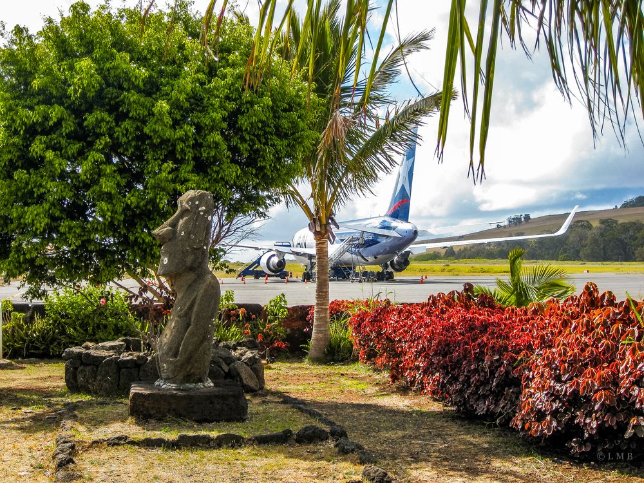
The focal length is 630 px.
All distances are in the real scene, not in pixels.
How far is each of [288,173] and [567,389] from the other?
5.07m

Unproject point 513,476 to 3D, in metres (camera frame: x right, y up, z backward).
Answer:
(1.51, -1.85, -4.97)

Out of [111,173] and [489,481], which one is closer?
[489,481]

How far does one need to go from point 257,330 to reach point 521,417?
7580mm

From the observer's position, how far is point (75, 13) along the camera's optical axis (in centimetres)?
813

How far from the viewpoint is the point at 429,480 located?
4.89 m

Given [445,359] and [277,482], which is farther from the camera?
[445,359]

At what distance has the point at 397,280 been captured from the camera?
150 ft

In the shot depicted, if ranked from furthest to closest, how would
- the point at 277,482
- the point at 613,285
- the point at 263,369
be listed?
the point at 613,285
the point at 263,369
the point at 277,482

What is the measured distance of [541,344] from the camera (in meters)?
5.79

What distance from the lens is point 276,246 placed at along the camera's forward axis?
44562 millimetres

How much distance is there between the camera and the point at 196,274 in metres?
6.90

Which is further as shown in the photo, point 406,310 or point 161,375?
point 406,310

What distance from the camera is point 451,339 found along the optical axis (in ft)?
22.8

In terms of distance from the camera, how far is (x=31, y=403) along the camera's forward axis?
25.8ft

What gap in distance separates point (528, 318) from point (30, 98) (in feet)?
21.4

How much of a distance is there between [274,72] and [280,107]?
1.83 ft

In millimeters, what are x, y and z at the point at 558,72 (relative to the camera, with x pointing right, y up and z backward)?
(637, 456, -1706)

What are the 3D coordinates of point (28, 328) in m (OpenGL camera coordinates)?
(-5.76, -1.70, -12.38)

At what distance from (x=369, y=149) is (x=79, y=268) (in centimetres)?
507

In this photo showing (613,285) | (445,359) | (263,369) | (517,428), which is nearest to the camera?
(517,428)

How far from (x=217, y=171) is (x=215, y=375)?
264cm

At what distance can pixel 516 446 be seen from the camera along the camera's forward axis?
19.0ft
